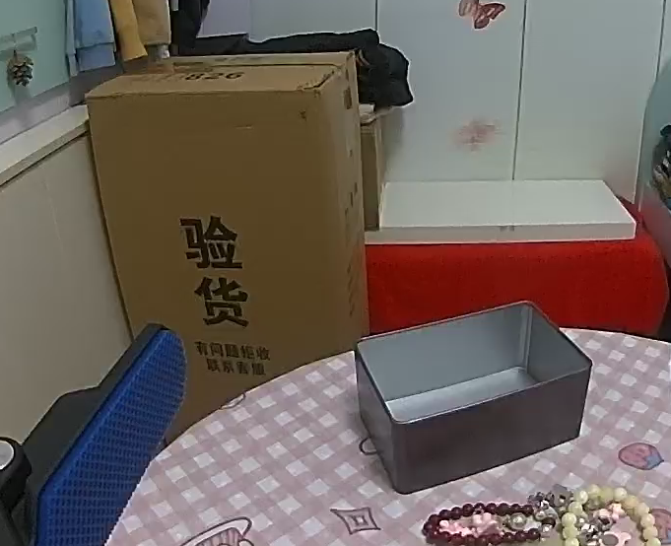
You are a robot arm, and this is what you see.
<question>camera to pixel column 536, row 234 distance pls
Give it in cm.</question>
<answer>142</answer>
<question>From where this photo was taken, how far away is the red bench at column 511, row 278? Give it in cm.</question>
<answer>143</answer>
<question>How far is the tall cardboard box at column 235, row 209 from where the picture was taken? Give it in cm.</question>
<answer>102</answer>
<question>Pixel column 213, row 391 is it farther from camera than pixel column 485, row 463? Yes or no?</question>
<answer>Yes.</answer>
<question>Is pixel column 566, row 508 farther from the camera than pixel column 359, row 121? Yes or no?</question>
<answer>No.</answer>
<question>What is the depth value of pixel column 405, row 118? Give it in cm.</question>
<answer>164</answer>
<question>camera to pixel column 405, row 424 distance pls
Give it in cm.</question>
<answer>36</answer>
